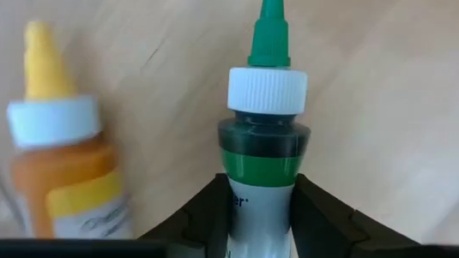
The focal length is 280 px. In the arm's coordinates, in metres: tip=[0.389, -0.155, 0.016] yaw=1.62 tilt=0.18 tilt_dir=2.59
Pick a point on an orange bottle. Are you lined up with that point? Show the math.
Orange bottle: pixel (70, 182)
Going straight down, the gripper lands at: (257, 185)
Gap right in the picture: about -0.064 m
Gap up in the picture: about 0.008 m
Picture right, in the arm's axes = (cos(yaw), sin(yaw)) = (cos(1.62), sin(1.62)) = (-0.049, 0.999)
Picture up, in the arm's axes = (-sin(yaw), cos(yaw)) = (-0.999, -0.049)
Move = gap right * picture right + gap up * picture up = -0.064 * (-0.049, 0.999) + 0.008 * (-0.999, -0.049) = (-0.005, -0.064) m
Goal = tip + move = (0.389, -0.155) + (-0.005, -0.064) = (0.384, -0.219) m
Length of the move = sqrt((-0.005)^2 + (-0.064)^2) = 0.064 m
Lined up (within 0.02 m)? 0.064 >= 0.02, so no
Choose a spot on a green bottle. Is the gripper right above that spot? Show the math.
Green bottle: pixel (261, 186)
Going straight down, the gripper lands at: (257, 185)
Gap right in the picture: about -0.003 m
Gap up in the picture: about 0.007 m
Picture right, in the arm's axes = (cos(yaw), sin(yaw)) = (cos(1.62), sin(1.62)) = (-0.049, 0.999)
Picture up, in the arm's axes = (-sin(yaw), cos(yaw)) = (-0.999, -0.049)
Move = gap right * picture right + gap up * picture up = -0.003 * (-0.049, 0.999) + 0.007 * (-0.999, -0.049) = (-0.007, -0.003) m
Goal = tip + move = (0.389, -0.155) + (-0.007, -0.003) = (0.382, -0.158) m
Length of the move = sqrt((-0.007)^2 + (-0.003)^2) = 0.008 m
Lined up (within 0.02 m)? 0.008 < 0.02, so yes
